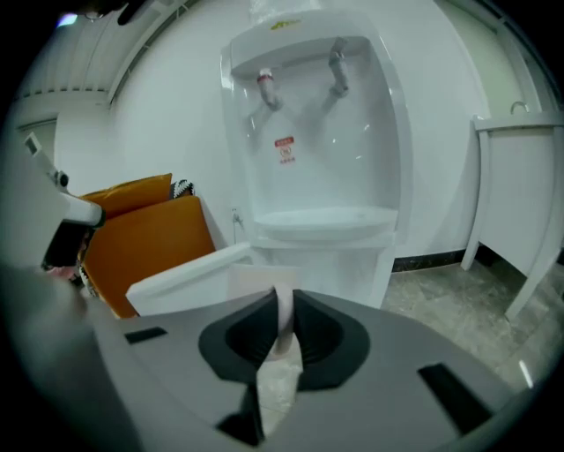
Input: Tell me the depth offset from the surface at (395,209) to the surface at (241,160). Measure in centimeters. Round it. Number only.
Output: 5
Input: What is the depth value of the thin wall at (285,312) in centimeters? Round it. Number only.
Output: 10
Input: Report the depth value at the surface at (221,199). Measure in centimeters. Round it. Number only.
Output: 70
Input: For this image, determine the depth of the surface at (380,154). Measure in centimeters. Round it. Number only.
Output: 17
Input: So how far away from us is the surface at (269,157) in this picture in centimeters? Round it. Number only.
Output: 23
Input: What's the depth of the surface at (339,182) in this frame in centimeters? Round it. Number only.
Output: 21
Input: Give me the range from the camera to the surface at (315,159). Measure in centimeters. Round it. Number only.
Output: 21
